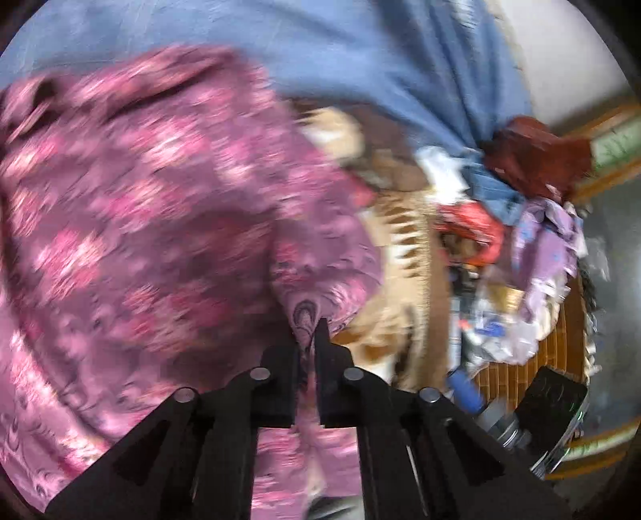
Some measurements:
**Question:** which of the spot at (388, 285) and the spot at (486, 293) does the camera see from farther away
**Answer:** spot at (486, 293)

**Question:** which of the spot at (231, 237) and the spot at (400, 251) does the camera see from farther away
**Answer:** spot at (400, 251)

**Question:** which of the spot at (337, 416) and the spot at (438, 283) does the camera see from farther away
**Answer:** spot at (438, 283)

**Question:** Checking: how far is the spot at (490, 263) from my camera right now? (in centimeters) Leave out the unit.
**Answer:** 38.5

